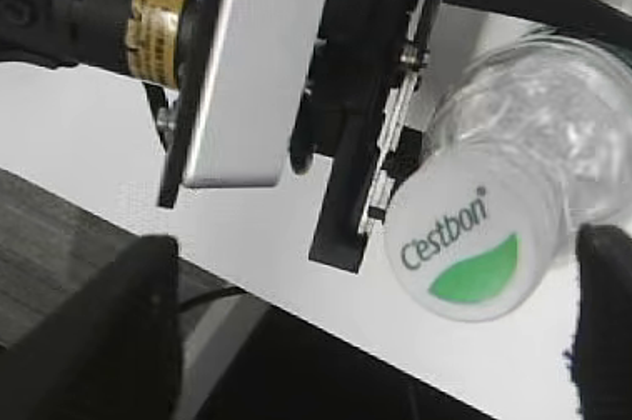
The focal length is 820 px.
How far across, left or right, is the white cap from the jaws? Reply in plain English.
18 millimeters right.
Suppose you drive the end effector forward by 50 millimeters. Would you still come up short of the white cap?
no
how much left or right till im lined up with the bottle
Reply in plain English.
For the bottle: 41 millimeters right.
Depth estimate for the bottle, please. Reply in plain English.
Depth: 193 millimeters.
